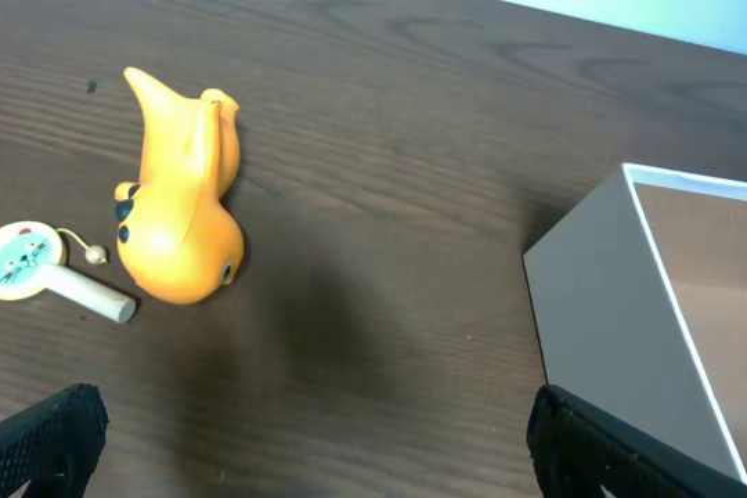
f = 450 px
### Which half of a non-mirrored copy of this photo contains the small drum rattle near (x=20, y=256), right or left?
left

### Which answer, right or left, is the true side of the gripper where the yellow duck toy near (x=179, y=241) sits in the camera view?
left

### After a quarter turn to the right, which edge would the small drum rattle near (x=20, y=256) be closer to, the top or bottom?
top

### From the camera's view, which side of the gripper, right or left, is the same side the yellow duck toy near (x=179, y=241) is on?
left

